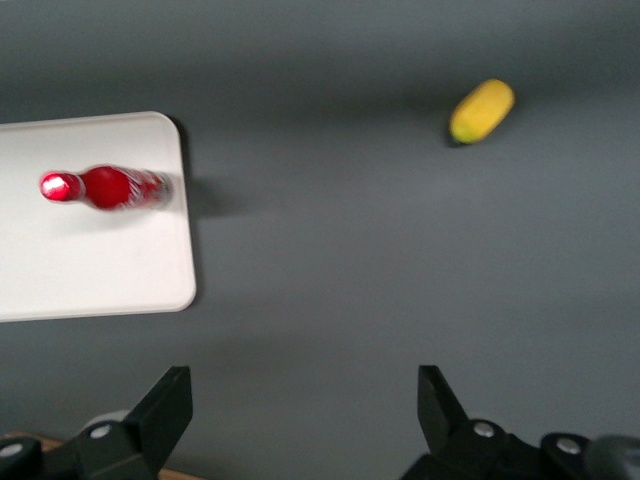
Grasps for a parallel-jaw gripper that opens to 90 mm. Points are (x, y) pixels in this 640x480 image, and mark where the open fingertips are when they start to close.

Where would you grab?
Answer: [[85, 221], [88, 155]]

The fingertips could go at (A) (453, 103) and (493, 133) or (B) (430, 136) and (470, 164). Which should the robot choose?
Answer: A

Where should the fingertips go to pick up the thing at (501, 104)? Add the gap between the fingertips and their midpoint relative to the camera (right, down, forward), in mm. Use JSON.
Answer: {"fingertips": [[457, 96], [497, 131]], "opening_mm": 66, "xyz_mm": [191, -158, 480]}

